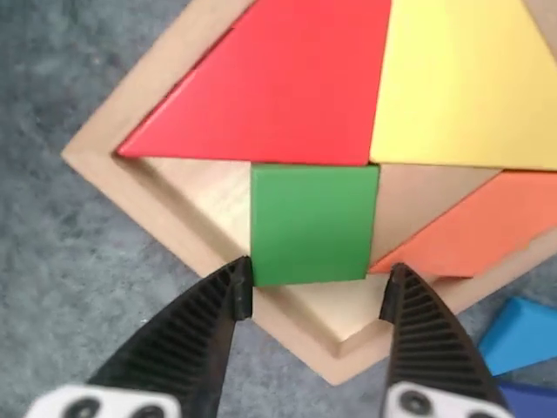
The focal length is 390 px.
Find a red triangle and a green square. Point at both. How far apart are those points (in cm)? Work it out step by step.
Red triangle: pixel (287, 86), depth ≈ 10.3 cm
Green square: pixel (314, 223), depth ≈ 11.8 cm
Gap across the image ≈ 3.7 cm
Depth gap = 11.8 − 10.3 = 1.5 cm
Straight-line distance = √(gap across the image² + depth gap²) = √(3.7² + 1.5²) = 4.0 cm
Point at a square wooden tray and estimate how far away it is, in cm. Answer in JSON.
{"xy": [131, 187], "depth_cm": 11.6}
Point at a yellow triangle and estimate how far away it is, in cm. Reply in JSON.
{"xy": [470, 86], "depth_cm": 10.4}
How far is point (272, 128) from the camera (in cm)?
10.7
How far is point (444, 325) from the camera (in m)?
0.096
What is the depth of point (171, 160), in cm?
11.8
